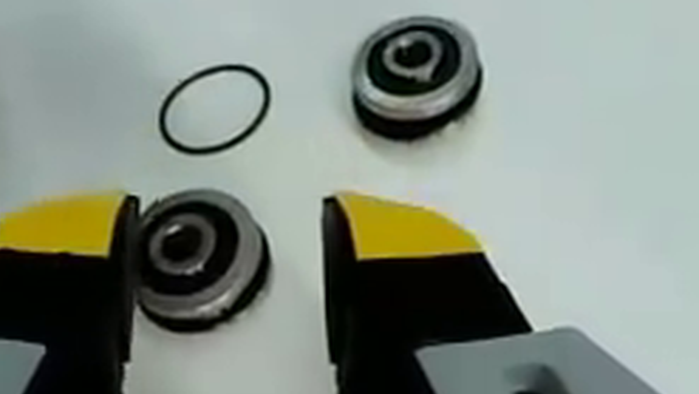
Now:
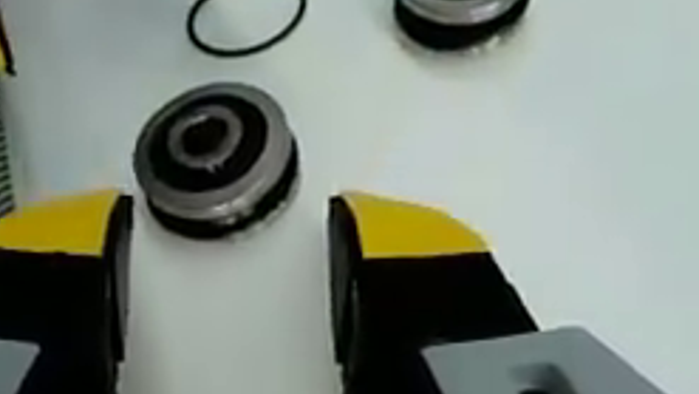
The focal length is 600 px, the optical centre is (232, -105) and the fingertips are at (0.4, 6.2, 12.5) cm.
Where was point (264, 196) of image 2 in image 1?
[243, 290]
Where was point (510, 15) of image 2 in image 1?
[464, 103]
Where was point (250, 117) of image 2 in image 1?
[222, 224]
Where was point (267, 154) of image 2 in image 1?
[240, 257]
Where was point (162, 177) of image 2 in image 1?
[147, 282]
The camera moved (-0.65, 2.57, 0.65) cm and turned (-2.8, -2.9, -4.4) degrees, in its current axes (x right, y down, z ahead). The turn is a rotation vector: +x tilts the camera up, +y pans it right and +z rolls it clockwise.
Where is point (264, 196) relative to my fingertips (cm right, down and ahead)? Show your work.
Same point in image 1: (243, 290)
Lens distortion: too large to triangulate
Estimated depth ≈ 12.9 cm
Right of the camera ≈ 0.8 cm
Down from the camera ≈ 7.1 cm
From the fingertips = (right, down, depth) - fingertips = (0.8, 7.1, 12.9) - (0.4, 6.2, 12.5) = (0.4, 0.9, 0.4) cm
Between the fingers? yes
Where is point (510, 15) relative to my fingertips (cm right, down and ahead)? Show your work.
Same point in image 1: (464, 103)
Lens distortion: too large to triangulate
Estimated depth ≈ 15.7 cm
Right of the camera ≈ 8.0 cm
Down from the camera ≈ 3.4 cm
From the fingertips = (right, down, depth) - fingertips = (8.0, 3.4, 15.7) - (0.4, 6.2, 12.5) = (7.6, -2.8, 3.2) cm
Between the fingers? no
